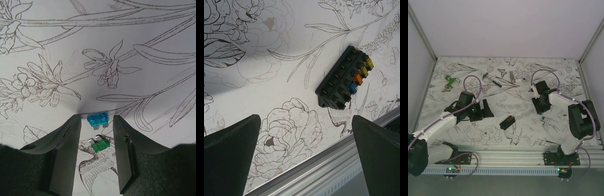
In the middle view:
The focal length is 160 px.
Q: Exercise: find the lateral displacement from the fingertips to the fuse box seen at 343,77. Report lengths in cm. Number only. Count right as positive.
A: 6.0
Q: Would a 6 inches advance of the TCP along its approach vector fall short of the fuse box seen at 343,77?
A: no
